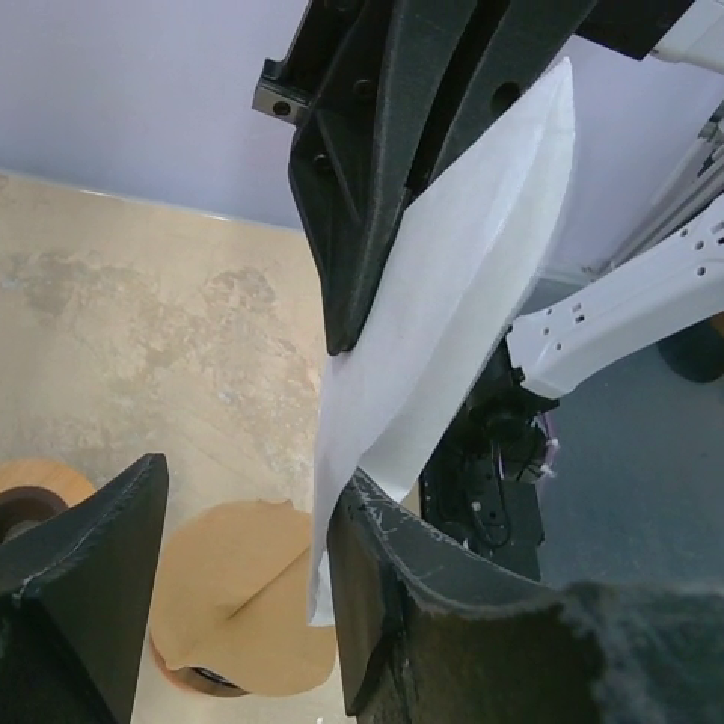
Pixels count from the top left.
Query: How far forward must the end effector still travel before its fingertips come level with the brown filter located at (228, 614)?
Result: The brown filter located at (228, 614): 2.3 centimeters.
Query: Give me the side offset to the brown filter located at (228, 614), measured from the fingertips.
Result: About 1.6 centimeters left, I think.
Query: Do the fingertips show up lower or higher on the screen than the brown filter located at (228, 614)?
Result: In the image, the fingertips appear higher than the brown filter located at (228, 614).
